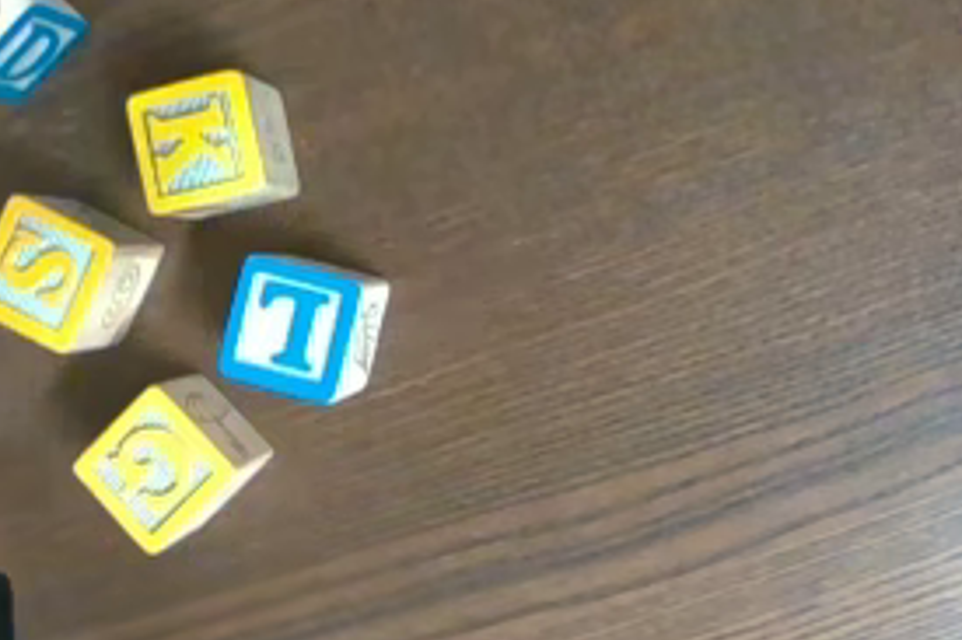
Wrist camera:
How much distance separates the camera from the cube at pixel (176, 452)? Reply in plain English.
Measured from the camera, the cube at pixel (176, 452) is 0.273 m away.
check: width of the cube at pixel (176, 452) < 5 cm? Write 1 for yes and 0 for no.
1
